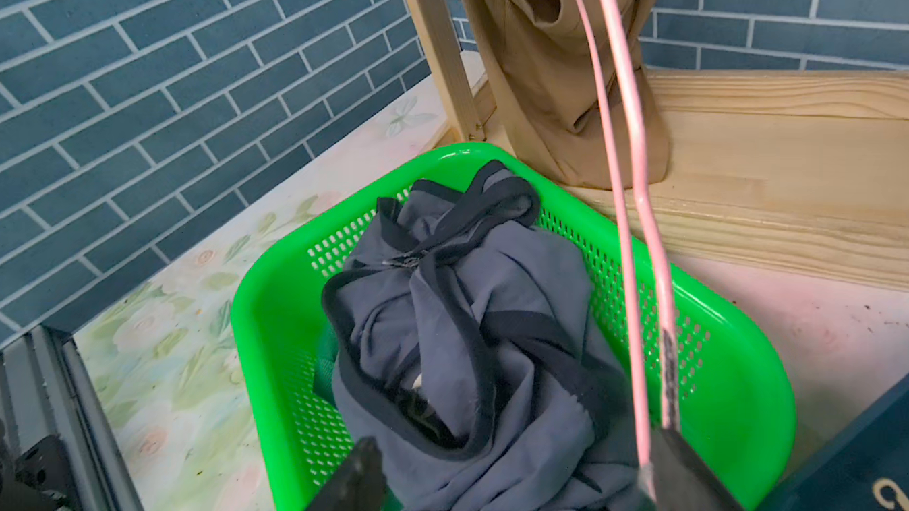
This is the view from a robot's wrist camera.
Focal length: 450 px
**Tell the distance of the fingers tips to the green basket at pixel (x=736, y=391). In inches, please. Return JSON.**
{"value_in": 8.7}

